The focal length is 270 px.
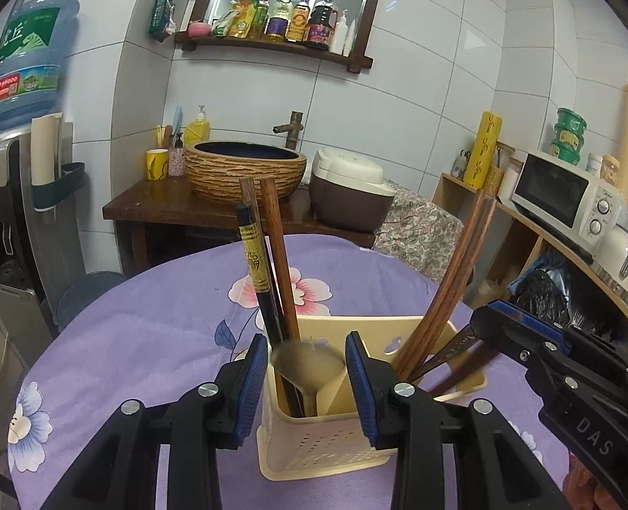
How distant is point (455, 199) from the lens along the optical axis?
4.029 ft

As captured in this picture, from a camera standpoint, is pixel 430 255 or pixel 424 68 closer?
pixel 430 255

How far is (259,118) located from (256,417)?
3.336 ft

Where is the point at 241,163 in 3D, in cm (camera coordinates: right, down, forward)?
(-17.8, -23.1, 62.5)

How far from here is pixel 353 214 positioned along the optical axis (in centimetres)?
68.5

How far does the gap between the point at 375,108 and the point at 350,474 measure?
1.168 metres

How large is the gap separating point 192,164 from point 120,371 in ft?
1.902

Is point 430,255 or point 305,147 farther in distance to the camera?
point 305,147

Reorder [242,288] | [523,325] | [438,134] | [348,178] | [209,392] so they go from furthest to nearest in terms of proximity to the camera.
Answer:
1. [438,134]
2. [348,178]
3. [242,288]
4. [523,325]
5. [209,392]

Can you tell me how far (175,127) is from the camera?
0.860 metres

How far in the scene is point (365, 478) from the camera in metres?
0.190

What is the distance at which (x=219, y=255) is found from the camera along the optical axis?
461 mm

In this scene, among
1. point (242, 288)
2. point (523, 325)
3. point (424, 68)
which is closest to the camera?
point (523, 325)

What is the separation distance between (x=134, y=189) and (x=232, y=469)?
837 millimetres

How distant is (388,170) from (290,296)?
3.707 ft

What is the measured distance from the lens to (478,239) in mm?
171

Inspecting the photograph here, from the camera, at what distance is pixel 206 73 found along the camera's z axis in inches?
31.91

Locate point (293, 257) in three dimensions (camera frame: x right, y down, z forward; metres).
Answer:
(-0.039, 0.005, 0.507)

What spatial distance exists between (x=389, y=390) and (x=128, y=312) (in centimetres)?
35.6

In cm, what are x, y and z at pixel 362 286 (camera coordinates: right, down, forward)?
(8.7, 5.5, 47.4)

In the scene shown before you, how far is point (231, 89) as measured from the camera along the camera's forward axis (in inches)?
34.10

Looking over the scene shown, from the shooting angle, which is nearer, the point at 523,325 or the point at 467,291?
the point at 523,325

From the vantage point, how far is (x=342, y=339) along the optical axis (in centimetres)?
17.5
